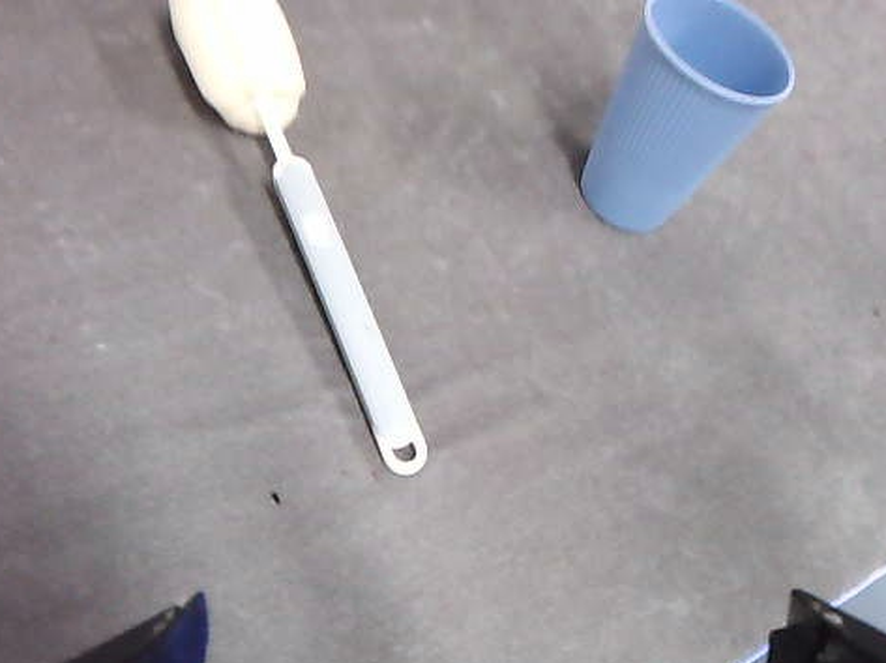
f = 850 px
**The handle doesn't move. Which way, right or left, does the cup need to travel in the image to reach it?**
left

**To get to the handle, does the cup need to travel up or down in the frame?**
down

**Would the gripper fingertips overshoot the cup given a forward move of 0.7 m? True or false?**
true

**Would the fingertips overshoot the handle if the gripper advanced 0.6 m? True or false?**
true

